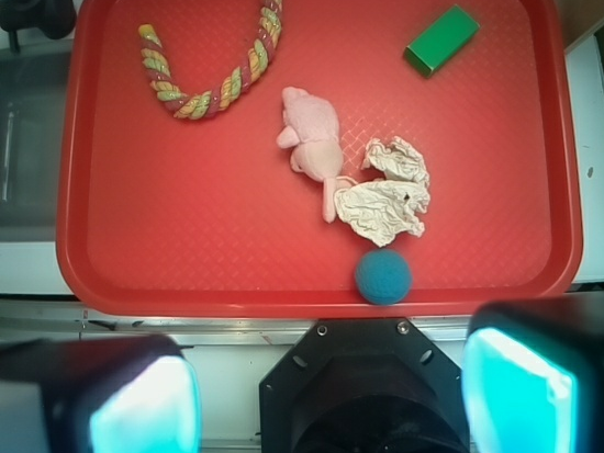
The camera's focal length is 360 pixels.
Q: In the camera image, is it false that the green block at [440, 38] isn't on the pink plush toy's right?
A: Yes
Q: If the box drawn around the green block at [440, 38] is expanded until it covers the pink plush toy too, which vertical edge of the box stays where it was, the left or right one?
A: Right
